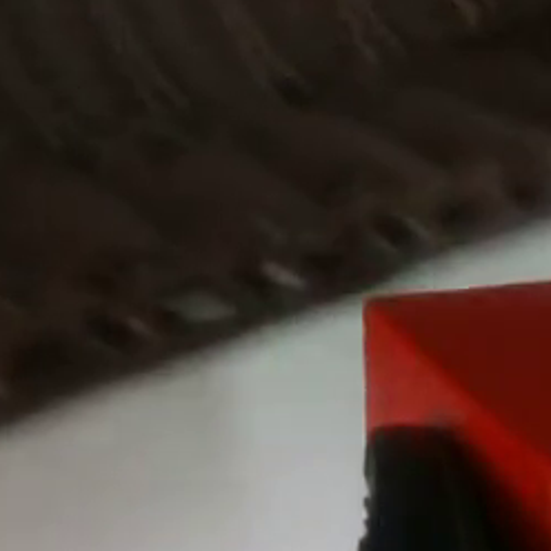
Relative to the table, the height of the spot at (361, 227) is 0.058 m.
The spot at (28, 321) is 0.062 m above the table.
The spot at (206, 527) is 0.000 m above the table.
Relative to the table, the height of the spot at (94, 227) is 0.045 m.
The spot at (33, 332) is 0.062 m above the table.
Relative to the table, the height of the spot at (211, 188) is 0.040 m.
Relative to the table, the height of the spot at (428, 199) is 0.058 m.
